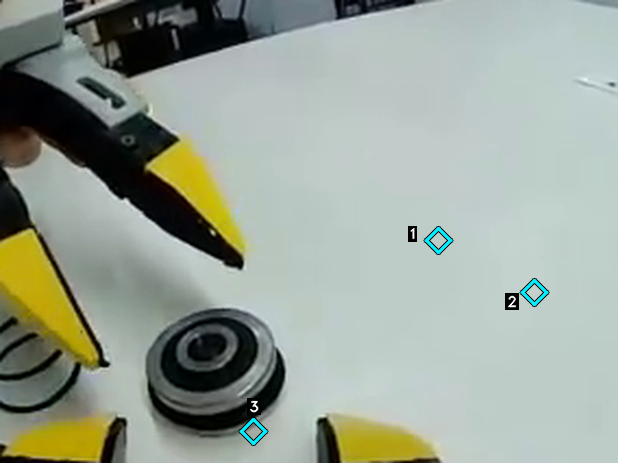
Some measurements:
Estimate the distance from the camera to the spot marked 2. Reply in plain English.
It's about 16.8 cm away.
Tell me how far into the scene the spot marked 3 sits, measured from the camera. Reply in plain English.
I'd say 13.2 cm.
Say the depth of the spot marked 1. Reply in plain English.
About 20.3 cm.
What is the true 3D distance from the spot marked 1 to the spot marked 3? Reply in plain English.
I'd say 11.8 cm.
